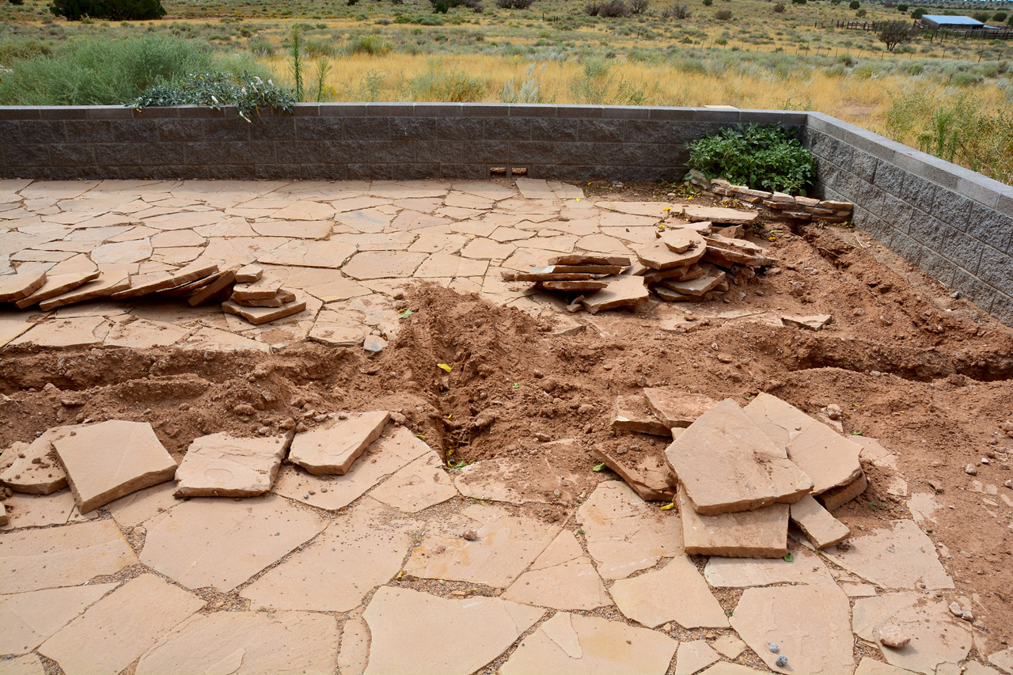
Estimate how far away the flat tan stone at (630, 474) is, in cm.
291.8
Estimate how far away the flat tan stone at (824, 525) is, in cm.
265.2
